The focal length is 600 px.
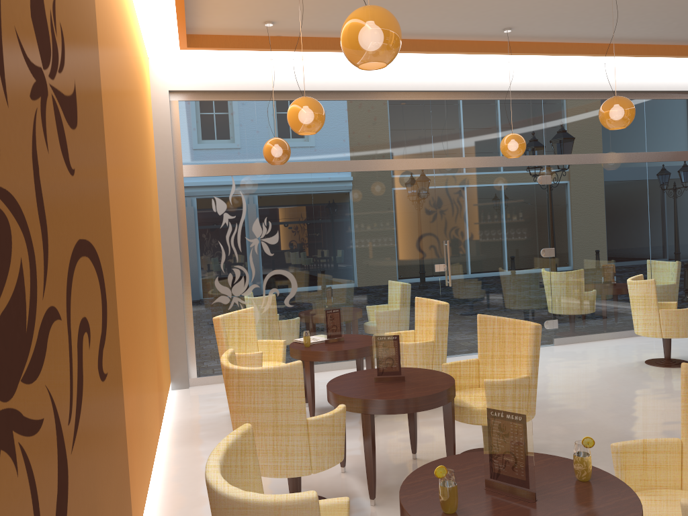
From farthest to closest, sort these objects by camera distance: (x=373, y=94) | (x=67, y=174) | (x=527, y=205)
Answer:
(x=527, y=205), (x=373, y=94), (x=67, y=174)

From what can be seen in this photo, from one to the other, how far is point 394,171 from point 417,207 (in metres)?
0.55

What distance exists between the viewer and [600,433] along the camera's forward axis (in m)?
4.75

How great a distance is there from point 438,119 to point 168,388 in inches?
185

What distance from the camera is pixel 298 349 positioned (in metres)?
5.48

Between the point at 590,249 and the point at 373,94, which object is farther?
the point at 590,249

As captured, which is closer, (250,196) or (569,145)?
(250,196)

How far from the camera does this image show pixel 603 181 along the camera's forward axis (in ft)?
27.6

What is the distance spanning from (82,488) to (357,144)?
6095mm

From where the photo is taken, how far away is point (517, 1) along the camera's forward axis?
6.15 meters

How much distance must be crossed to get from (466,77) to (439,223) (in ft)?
6.36

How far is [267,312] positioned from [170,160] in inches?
84.0

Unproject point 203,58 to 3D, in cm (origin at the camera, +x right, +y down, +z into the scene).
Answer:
(-165, -235, 700)

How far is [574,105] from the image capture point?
27.2ft

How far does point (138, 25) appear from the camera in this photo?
18.8 feet

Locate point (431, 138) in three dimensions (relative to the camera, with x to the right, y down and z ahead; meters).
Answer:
(1.14, -1.56, 7.79)

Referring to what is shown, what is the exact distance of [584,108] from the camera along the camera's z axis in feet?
27.3

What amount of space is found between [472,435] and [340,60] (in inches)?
188

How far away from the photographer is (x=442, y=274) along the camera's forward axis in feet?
25.8

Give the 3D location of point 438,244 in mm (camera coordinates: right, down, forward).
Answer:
(1243, -181, 7845)

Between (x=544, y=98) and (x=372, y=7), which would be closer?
(x=372, y=7)

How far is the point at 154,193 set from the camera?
6.32 metres

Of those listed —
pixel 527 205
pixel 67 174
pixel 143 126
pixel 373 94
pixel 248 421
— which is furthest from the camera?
pixel 527 205
